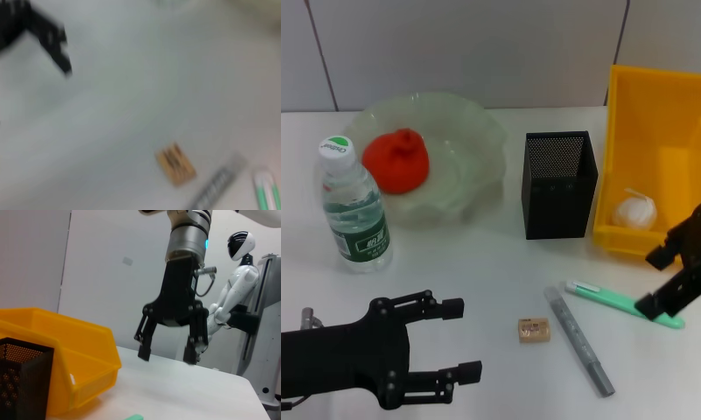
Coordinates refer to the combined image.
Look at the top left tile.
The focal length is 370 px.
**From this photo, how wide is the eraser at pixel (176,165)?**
24 millimetres

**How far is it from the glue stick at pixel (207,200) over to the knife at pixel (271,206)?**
47 millimetres

